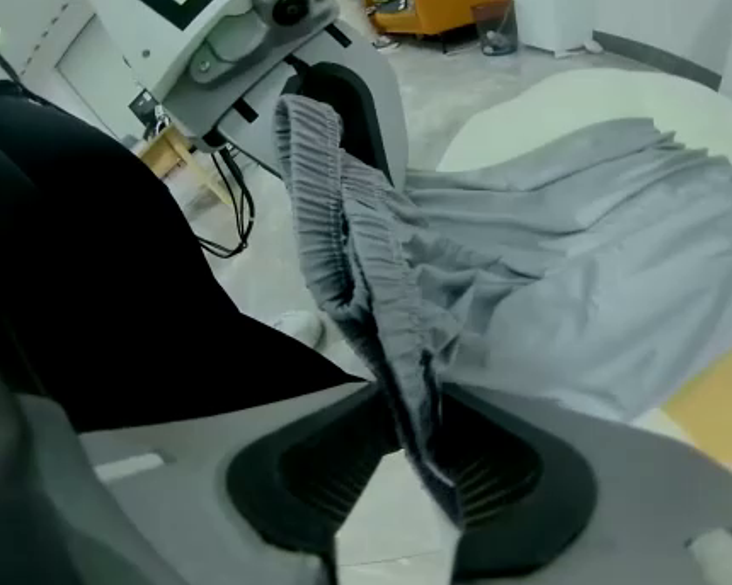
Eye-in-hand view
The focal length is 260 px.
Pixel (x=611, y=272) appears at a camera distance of 152 millimetres.
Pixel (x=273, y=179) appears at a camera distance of 1060 millimetres.
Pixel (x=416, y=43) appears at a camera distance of 1365 millimetres.
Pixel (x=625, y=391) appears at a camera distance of 124 millimetres.
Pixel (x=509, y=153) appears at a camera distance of 256 millimetres.
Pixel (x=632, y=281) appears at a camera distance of 140 millimetres.
